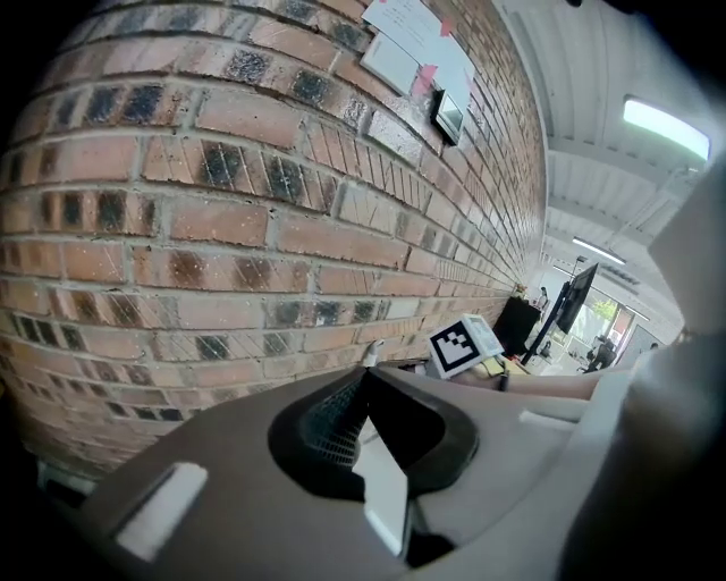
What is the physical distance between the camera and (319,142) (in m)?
0.169

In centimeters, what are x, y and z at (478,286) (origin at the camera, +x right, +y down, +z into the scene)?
(53.0, -0.9, 71.0)

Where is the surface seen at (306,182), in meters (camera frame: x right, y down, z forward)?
(-0.070, -0.130, 0.184)

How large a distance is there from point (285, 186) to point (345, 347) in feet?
1.030

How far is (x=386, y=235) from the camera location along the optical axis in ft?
0.948

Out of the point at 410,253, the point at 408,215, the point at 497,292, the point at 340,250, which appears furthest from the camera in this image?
the point at 497,292

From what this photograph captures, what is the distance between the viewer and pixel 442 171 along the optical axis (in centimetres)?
29.7

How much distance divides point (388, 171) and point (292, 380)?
0.423 meters

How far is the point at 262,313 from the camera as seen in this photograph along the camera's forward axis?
22.5 cm

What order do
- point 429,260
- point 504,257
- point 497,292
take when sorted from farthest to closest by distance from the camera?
point 497,292 > point 504,257 > point 429,260

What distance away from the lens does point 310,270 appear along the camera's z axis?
0.789 ft

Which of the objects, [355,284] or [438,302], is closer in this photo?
[355,284]

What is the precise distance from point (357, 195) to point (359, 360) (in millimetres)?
362

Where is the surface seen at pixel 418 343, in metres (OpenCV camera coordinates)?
(0.190, 0.193, 0.571)

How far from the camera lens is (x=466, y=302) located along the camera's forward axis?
27.55 inches

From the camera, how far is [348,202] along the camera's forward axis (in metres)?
0.226

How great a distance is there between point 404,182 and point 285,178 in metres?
0.192

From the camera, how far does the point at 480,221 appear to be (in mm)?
475

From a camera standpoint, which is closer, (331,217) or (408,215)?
(331,217)

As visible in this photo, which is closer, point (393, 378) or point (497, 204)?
point (393, 378)

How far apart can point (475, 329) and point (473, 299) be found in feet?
2.220

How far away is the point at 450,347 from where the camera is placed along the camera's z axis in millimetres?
201

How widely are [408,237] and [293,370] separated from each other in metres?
0.345
